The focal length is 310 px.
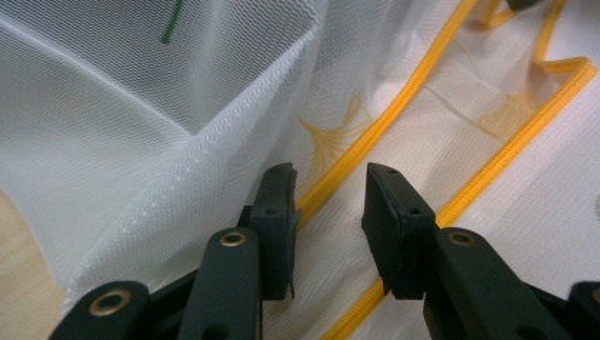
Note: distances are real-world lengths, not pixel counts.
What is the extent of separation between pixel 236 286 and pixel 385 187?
4.8cm

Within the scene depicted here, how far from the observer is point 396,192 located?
3.24 inches

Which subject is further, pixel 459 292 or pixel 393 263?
pixel 393 263

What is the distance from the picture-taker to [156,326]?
0.062 meters

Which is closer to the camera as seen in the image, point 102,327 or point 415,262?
point 102,327

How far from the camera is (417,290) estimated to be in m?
0.075

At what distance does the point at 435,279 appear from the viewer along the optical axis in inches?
2.73

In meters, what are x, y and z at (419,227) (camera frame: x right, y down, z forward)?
(0.027, 0.013, 0.071)

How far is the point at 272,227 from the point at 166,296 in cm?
2.6

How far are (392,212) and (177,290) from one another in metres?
0.052

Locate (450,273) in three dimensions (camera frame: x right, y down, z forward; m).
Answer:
(0.029, 0.020, 0.059)

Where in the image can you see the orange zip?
[396,106]

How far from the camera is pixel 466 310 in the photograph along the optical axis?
0.052 meters

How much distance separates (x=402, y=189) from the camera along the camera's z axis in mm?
85

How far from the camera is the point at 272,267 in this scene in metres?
0.075

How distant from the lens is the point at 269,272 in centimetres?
7.5

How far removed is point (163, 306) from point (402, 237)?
54mm
